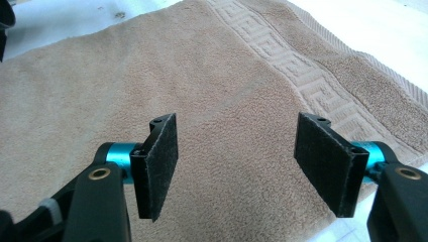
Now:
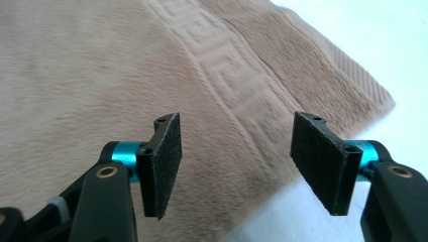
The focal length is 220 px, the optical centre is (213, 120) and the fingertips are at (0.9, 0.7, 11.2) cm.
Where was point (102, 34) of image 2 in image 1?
[221, 67]
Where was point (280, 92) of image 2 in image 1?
[367, 116]
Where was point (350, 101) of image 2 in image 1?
out of view
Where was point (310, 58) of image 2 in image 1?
[390, 92]
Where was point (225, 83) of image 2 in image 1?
[321, 107]
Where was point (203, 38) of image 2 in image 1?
[300, 74]
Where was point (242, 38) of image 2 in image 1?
[332, 75]
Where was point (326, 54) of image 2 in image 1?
[405, 90]
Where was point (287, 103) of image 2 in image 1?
[374, 125]
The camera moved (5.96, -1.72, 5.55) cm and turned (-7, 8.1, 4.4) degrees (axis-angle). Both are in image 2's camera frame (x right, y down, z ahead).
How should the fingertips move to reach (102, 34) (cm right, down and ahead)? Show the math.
Same point in image 1: (221, 67)
Lens distortion: small
Corrected for the turn = (221, 67) rotated by (7, -8.1, -4.4) degrees = (184, 38)
Shift in x = 184 - 102 = 82 px
Pixels from centre = 184 - 213 = -29 px
Depth = (focal length * move right - pixels from centre * move ahead) / shift = (220 * 5.96 - (-29) * 5.55) / 82 = (1311.2 - (-160.95)) / 82 = 1472.15 / 82 = 18.0 cm
Right of the camera = (x - centre x) * depth / focal length = (102 - 213) * 18.0 / 220 = -9.1 cm
Down from the camera = (y - centre y) * depth / focal length = (34 - 120) * 18.0 / 220 = -7.0 cm
Offset = (right, down, depth) - fingertips = (-9.1, -7.0, 18.0) - (0.9, 0.7, 11.2) = (-10.0, -7.7, 6.8) cm
Between the fingers? no
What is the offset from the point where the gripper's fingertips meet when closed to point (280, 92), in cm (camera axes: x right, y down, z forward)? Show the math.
Same point in image 1: (367, 116)
Lens distortion: small
Corrected for the turn = (367, 116) rotated by (7, -8.1, -4.4) degrees = (324, 80)
Shift in x = 324 - 280 = 44 px
Pixels from centre = 324 - 213 = 111 px
Depth = (focal length * move right - pixels from centre * move ahead) / shift = (220 * 5.96 - 111 * 5.55) / 44 = (1311.2 - 616.05) / 44 = 695.15 / 44 = 15.8 cm
Right of the camera = (x - centre x) * depth / focal length = (280 - 213) * 15.8 / 220 = 4.8 cm
Down from the camera = (y - centre y) * depth / focal length = (92 - 120) * 15.8 / 220 = -2.0 cm
Offset = (right, down, depth) - fingertips = (4.8, -2.0, 15.8) - (0.9, 0.7, 11.2) = (3.9, -2.7, 4.6) cm
Between the fingers? no
